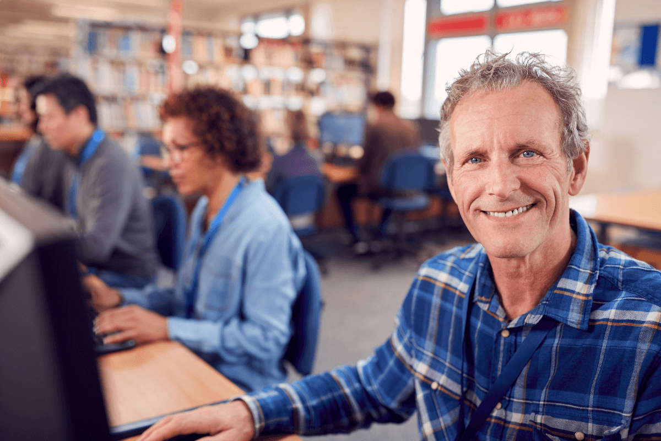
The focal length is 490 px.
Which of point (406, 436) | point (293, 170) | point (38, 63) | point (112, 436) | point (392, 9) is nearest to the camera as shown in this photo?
point (112, 436)

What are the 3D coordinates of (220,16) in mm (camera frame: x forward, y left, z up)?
(12789, 2854, 5287)

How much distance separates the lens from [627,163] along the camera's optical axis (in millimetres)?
5090

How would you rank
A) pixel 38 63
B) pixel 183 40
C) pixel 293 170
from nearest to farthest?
pixel 293 170 → pixel 183 40 → pixel 38 63

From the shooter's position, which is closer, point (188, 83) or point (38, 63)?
point (188, 83)

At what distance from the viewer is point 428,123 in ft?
19.5

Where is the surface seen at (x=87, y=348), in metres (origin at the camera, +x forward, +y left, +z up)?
(0.35, 0.17, -0.09)

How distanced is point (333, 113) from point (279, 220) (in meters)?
4.74

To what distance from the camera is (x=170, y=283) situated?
405 centimetres

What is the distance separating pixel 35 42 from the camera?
1684 cm

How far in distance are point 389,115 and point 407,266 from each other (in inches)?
59.6

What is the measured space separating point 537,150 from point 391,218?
480 centimetres

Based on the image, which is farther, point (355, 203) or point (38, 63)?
point (38, 63)

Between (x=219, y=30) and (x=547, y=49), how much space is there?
19.0ft

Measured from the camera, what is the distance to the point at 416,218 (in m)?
6.17

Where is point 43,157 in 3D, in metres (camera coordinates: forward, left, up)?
(3.22, 1.87, 0.41)

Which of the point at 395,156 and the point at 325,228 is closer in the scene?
the point at 395,156

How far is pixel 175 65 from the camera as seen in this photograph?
13.0 feet

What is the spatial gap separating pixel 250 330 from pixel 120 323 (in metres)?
0.32

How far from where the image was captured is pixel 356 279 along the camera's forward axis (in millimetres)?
4219

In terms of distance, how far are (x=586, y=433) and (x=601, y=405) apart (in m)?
0.05

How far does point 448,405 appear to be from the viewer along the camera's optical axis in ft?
2.89

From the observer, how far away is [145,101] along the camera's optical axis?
18.6 ft
